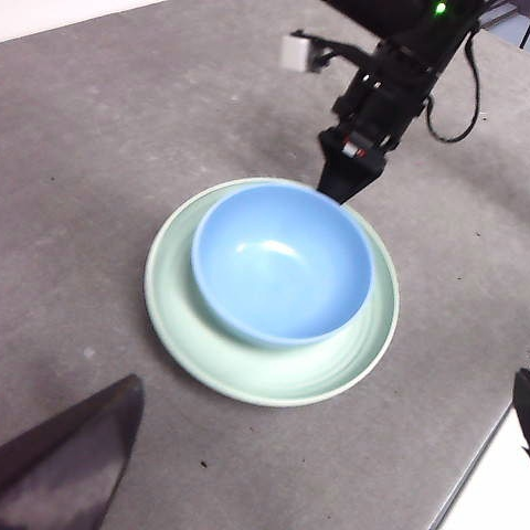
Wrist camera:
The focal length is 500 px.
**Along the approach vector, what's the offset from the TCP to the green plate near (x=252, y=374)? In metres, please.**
About 0.236 m

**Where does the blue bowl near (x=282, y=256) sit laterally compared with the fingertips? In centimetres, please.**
Left: 4.6 cm

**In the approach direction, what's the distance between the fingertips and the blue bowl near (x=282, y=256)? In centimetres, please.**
About 33.5 cm

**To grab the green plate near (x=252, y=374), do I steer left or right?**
Left

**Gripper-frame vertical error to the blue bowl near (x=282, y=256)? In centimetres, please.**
Down: 8.4 cm

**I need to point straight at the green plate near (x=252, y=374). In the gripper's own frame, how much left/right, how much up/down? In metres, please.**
Left: 0.063 m, down: 0.148 m

